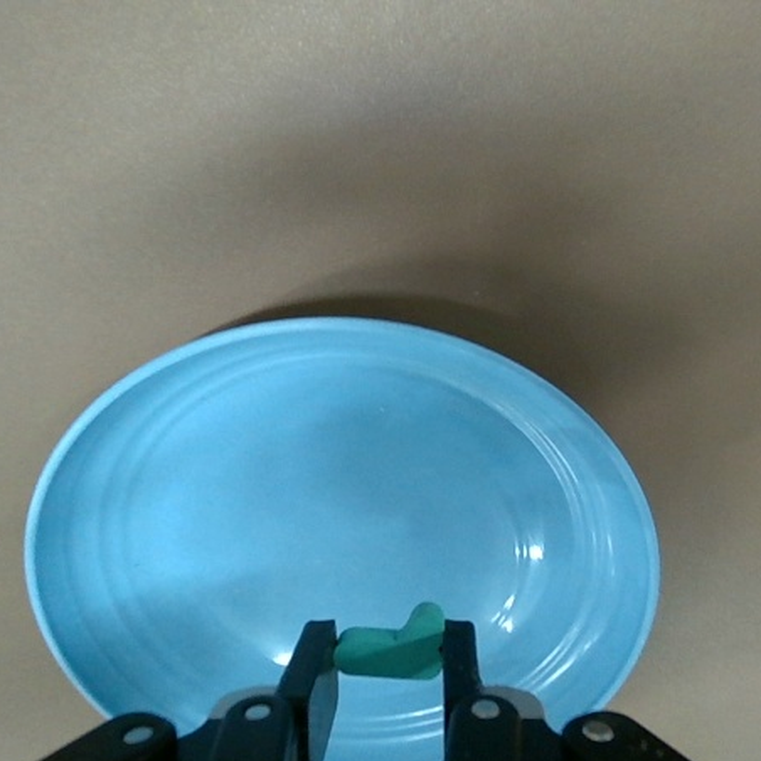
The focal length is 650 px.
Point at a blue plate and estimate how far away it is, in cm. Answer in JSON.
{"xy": [282, 475], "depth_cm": 20.7}
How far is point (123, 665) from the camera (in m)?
0.225
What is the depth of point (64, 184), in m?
0.171
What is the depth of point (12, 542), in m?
0.220
